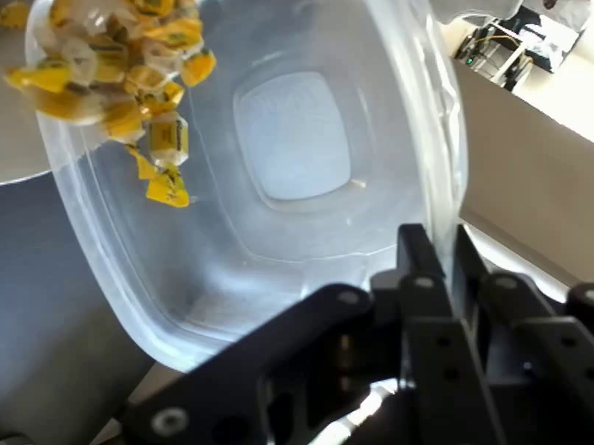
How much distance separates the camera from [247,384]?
94mm

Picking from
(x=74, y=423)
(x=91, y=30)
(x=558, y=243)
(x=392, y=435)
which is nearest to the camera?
(x=392, y=435)

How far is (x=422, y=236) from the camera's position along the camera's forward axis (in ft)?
0.508

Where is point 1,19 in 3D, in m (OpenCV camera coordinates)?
(-0.140, -0.097, 0.268)

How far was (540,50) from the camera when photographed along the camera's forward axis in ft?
10.769

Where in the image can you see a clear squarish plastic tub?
(299,139)

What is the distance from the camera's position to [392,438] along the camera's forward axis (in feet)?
0.273

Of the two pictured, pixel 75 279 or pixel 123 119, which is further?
pixel 75 279

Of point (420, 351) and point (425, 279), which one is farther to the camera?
point (425, 279)

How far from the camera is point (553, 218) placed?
0.768 meters

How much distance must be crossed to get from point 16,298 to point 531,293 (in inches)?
15.71

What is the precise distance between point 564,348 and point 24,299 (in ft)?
1.382

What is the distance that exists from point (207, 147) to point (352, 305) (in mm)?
141

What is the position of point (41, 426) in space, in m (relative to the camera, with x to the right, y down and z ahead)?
(-0.255, 0.205, 0.568)

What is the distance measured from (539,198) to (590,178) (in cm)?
7.9

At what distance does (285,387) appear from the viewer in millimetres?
101

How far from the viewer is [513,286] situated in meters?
0.123

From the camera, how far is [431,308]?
0.379ft
